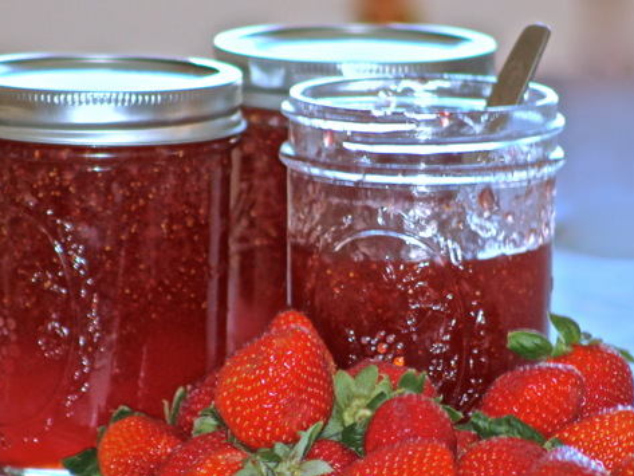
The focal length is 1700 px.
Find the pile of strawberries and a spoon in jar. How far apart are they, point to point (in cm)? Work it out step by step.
Pile of strawberries: at (429, 461), depth ≈ 43.6 cm
Spoon in jar: at (519, 66), depth ≈ 52.9 cm
Difference in the image plane ≈ 11.8 cm
Depth difference = 52.9 − 43.6 = 9.3 cm
Distance = √(difference in the image plane² + depth difference²) = √(11.8² + 9.3²) = 15.0 cm
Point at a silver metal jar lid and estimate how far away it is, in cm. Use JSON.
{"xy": [98, 99], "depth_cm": 49.8}
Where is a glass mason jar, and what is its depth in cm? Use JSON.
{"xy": [89, 244], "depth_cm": 50.2}
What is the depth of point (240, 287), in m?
0.580
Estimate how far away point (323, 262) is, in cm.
51.5
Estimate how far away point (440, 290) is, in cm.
50.4
